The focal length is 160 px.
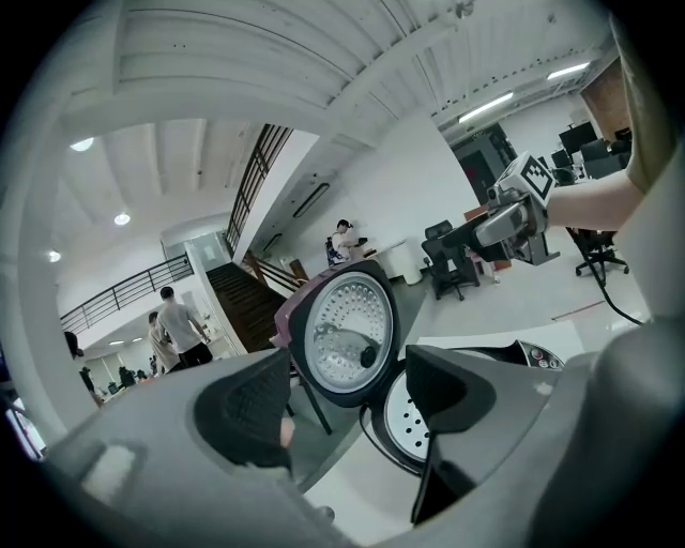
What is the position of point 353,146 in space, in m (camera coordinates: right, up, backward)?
(0.157, 2.127, -2.382)

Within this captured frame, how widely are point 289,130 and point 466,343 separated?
10.183ft

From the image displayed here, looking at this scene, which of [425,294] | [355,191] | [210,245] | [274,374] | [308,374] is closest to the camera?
[274,374]

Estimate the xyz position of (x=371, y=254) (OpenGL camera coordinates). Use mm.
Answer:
(508, 280, -2960)

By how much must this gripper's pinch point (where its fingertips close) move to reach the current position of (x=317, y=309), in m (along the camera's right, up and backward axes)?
(-0.050, -0.010, -0.132)

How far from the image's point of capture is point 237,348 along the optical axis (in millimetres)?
1875

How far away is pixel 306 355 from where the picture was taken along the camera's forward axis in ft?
0.703

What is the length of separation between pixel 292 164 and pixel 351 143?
1.097m

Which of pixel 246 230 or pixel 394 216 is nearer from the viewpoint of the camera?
pixel 394 216

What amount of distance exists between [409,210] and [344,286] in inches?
106.62

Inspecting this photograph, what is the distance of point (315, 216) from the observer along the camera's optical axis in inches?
150.78

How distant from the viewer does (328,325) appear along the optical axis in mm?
257

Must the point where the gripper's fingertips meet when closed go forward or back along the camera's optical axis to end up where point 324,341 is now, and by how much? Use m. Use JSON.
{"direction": "forward", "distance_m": 0.138}

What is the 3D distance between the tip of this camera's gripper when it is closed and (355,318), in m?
0.199

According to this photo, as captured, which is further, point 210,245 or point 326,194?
point 210,245

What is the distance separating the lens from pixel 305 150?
1763mm

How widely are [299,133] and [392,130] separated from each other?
1.536 meters

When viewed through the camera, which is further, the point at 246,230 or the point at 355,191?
the point at 246,230

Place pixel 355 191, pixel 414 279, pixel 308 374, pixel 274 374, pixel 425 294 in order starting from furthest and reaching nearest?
pixel 355 191
pixel 414 279
pixel 425 294
pixel 308 374
pixel 274 374

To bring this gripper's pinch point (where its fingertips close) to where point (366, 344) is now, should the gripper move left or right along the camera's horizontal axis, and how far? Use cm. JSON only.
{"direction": "right", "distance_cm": 3.7}

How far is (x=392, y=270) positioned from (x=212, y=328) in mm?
3430

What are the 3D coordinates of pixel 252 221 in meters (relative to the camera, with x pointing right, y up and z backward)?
(-2.089, 1.089, -3.268)

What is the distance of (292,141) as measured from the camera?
1.808 metres

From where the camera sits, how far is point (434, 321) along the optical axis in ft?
6.036

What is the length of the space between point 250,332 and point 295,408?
7.145ft

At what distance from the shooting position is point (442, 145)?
182.5cm

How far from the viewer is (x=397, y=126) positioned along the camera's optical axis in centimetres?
204.6
